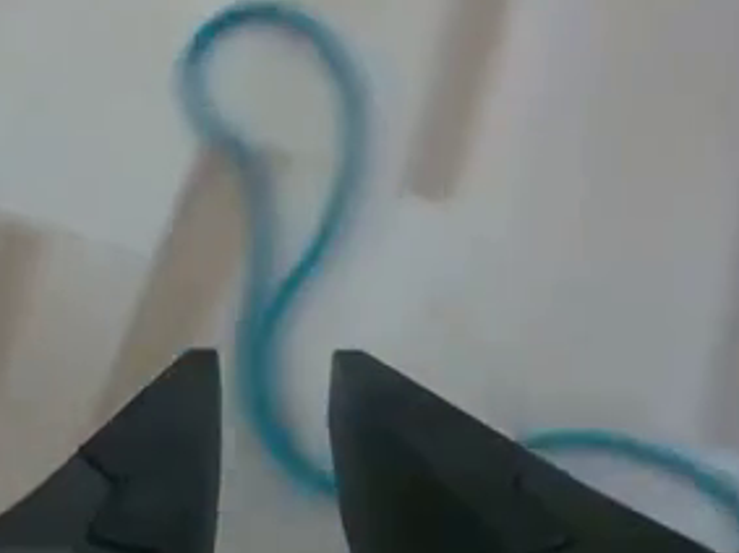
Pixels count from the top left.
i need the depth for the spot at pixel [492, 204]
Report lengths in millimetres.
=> Around 146 millimetres.
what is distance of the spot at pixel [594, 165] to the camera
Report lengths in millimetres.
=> Around 149 millimetres.
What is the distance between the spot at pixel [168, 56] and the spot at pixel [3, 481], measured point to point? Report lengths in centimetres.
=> Around 8.0 centimetres.
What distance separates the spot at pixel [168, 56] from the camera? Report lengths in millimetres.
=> Around 151 millimetres.
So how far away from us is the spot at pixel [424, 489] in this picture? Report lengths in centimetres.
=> Around 7.7 centimetres.
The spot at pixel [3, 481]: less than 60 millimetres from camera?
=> No.
